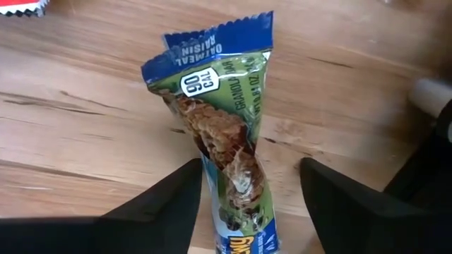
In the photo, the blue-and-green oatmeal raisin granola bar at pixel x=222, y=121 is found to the left of the gripper.
